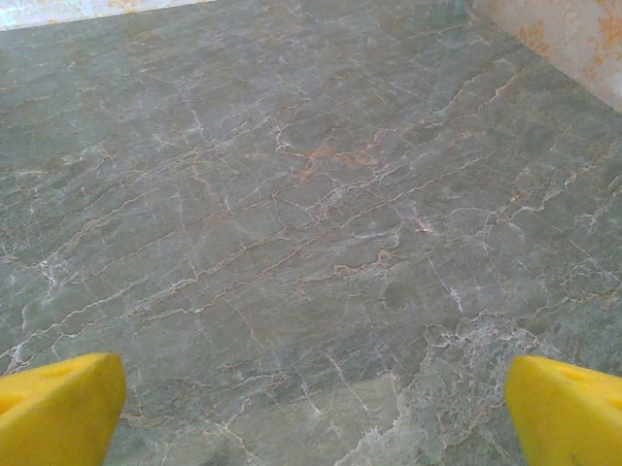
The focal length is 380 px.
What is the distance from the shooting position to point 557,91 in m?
0.269

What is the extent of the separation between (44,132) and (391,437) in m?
0.277

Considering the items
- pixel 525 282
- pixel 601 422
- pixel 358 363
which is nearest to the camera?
pixel 601 422

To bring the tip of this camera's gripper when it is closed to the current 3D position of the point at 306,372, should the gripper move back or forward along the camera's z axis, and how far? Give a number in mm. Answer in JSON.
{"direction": "forward", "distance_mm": 57}

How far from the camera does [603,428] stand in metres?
0.064

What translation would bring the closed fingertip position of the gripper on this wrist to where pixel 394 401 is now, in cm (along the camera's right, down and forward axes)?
(3.0, 3.0, 4.9)

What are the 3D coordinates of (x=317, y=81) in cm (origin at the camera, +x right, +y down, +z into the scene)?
(0.2, -11.1, 28.3)

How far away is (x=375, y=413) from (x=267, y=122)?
18.7 cm

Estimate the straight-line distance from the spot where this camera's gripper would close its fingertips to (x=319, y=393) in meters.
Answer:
0.059

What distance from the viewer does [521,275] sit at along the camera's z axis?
6.91 inches

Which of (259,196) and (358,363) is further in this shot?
(259,196)

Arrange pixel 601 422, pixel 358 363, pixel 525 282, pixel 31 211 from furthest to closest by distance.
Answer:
1. pixel 31 211
2. pixel 525 282
3. pixel 358 363
4. pixel 601 422

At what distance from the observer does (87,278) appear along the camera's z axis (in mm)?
180

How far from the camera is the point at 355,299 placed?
17.0cm

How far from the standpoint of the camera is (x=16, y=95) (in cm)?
28.1

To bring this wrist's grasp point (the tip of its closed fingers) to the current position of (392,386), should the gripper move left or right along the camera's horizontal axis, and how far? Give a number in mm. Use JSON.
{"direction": "right", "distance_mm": 29}

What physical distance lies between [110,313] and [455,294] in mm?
154

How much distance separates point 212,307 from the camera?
169 mm

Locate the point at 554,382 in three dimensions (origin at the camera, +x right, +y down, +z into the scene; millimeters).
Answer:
(48, 31, 76)

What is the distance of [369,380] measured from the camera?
148mm

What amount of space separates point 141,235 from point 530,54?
31.7 cm

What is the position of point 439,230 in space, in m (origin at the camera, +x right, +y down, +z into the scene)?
(0.063, 0.000, 0.193)

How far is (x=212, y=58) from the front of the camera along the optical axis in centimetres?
30.8

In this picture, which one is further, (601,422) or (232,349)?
(232,349)

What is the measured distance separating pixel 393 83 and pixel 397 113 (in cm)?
3.7

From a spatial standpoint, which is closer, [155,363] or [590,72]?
[155,363]

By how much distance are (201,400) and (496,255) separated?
0.479 feet
